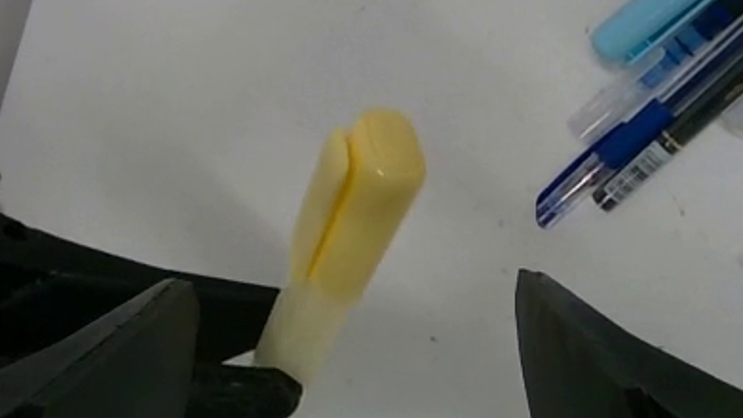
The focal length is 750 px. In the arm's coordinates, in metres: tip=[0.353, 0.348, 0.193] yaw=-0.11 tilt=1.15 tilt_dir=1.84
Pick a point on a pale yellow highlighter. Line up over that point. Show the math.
Pale yellow highlighter: pixel (367, 179)
Spot straight below the gripper: (656, 289)
Offset right in the picture ≈ 0.005 m, after correcting for the viewing angle (in raw pixels, the point is left of the landing spot)
Offset up in the picture ≈ 0.022 m
Picture right, in the arm's axes = (cos(yaw), sin(yaw)) = (cos(-0.11), sin(-0.11)) = (0.994, -0.110)
Picture up, in the arm's axes = (-sin(yaw), cos(yaw)) = (0.110, 0.994)
Move = offset right × picture right + offset up × picture up = 0.005 × (0.994, -0.110) + 0.022 × (0.110, 0.994) = (0.007, 0.021) m
Target = tip + move = (0.353, 0.348) + (0.007, 0.021) = (0.360, 0.369) m
Distance to move = √(0.007² + 0.021²) = 0.022 m
Lined up already (within 0.02 m)? 0.022 ≥ 0.02, so no
